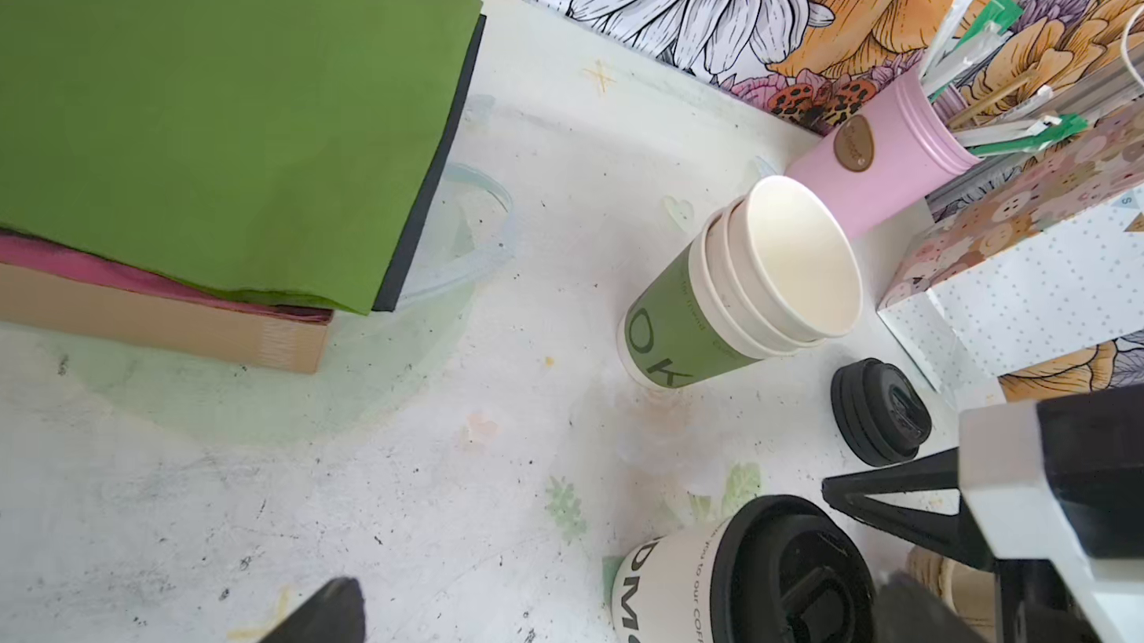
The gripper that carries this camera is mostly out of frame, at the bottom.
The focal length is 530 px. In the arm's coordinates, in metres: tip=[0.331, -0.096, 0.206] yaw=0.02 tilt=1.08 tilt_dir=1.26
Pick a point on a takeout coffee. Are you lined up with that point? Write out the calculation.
Takeout coffee: at (670, 612)
Where the gripper would land if lowered straight down: (390, 629)
Offset right in the picture ≈ 0.108 m
Offset up in the picture ≈ 0.005 m
Picture right, in the arm's axes = (cos(yaw), sin(yaw)) = (cos(0.02), sin(0.02)) = (1.000, 0.020)
Picture up, in the arm's axes = (-sin(yaw), cos(yaw)) = (-0.020, 1.000)
Move = offset right × picture right + offset up × picture up = 0.108 × (1.000, 0.020) + 0.005 × (-0.020, 1.000) = (0.108, 0.007) m
Goal = tip + move = (0.331, -0.096) + (0.108, 0.007) = (0.439, -0.089) m
Length of the move = √(0.108² + 0.007²) = 0.108 m
Lined up (within 0.02 m)? 0.108 ≥ 0.02, so no
